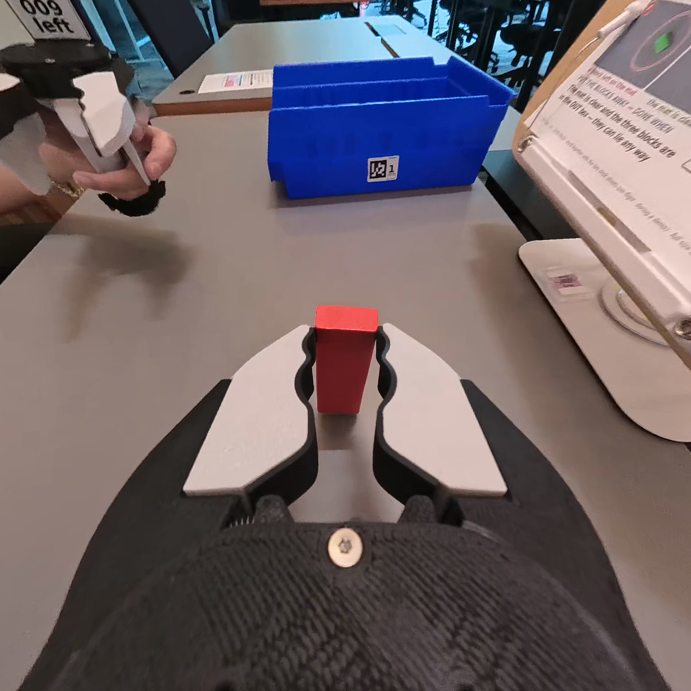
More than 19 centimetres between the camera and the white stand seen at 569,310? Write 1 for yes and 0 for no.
1
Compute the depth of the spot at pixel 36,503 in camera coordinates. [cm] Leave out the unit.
18.3
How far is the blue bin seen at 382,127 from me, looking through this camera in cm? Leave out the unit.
33.8
